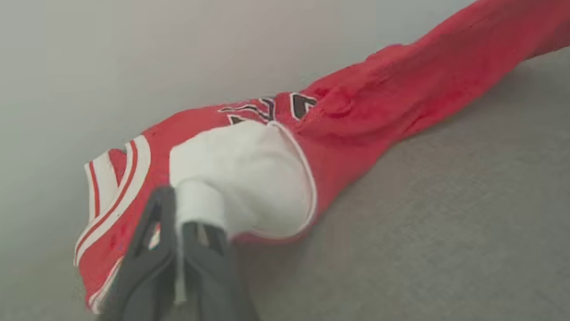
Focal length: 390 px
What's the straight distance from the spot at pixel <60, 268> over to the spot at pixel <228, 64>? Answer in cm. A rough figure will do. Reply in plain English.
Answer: Straight line: 29 centimeters.
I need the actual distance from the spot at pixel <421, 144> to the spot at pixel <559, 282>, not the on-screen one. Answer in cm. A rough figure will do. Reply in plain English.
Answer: About 13 centimeters.
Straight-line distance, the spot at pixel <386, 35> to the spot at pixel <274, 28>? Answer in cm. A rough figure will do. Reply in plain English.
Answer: Just about 18 centimeters.
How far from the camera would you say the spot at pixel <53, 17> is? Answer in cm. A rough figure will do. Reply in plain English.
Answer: Estimated at 32 centimeters.
